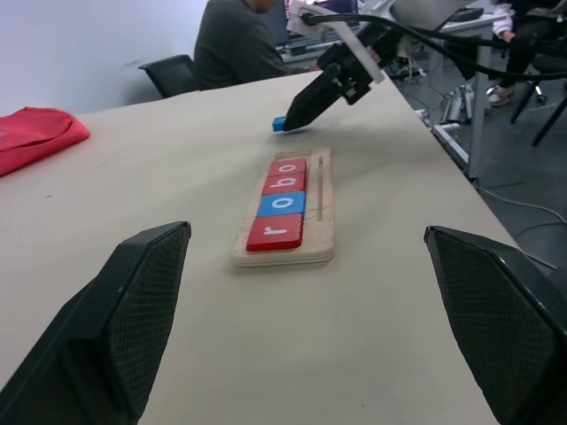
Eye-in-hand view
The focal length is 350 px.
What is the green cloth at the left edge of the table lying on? The cloth is red, not green; it's on the table.
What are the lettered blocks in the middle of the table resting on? They are resting on a light wooden board.
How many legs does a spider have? Eight legs
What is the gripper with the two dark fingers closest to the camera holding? It isn't holding anything; its fingers are open and empty.
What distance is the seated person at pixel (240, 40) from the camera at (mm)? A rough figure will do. Close to 949 mm.
